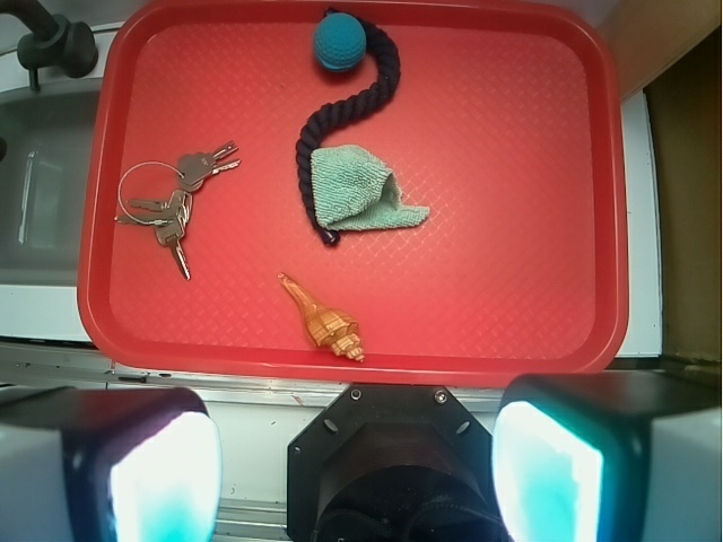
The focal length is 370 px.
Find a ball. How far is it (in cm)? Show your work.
Pixel: (340, 42)
Edge pixels: (313, 42), (366, 42)
Apparent size = 366 − 313 = 53 px
Actual size ≈ 4.0 cm
Distance from the camera = focal length × actual size / apparent size = 370 × 4.0 / 53 = 27.9 cm
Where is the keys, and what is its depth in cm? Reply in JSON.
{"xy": [171, 203], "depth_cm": 29.3}
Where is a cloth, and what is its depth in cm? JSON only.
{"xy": [359, 192], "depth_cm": 25.1}
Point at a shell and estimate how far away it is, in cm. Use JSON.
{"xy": [325, 323], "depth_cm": 26.5}
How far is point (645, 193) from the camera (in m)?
0.285
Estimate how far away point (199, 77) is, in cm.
30.3
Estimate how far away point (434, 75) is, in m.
0.295
